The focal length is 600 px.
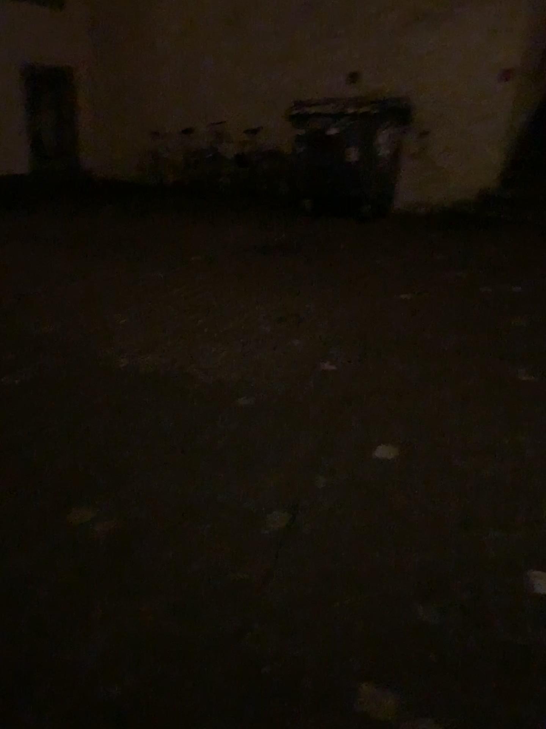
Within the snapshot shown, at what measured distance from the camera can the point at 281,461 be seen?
247cm

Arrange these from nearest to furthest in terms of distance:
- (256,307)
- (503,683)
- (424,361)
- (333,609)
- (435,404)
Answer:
1. (503,683)
2. (333,609)
3. (435,404)
4. (424,361)
5. (256,307)

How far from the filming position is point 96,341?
3725 mm

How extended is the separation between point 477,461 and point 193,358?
1.72 metres

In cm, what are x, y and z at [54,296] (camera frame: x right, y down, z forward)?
(-165, -46, 457)

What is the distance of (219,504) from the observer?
2.18 m

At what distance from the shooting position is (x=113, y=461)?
7.99 ft

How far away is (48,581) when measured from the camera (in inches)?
71.1

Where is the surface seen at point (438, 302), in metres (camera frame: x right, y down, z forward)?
(1.28, -0.42, 4.66)

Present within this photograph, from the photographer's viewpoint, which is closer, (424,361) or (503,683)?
(503,683)

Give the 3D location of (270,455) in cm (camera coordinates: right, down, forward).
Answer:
(-1, 41, 251)

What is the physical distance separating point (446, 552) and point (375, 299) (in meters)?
2.96

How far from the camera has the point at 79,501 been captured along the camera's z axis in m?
2.17

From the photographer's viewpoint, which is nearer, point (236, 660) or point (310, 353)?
point (236, 660)

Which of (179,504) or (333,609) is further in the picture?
(179,504)

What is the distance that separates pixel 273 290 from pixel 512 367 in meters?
2.03

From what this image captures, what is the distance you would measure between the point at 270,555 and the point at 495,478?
1016mm

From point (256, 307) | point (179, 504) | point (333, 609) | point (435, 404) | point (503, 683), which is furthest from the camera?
point (256, 307)

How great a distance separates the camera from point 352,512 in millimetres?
2154

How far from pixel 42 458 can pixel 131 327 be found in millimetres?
1689

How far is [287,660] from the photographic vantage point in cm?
158

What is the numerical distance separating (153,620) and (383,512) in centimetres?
89

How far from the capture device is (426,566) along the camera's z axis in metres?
1.91
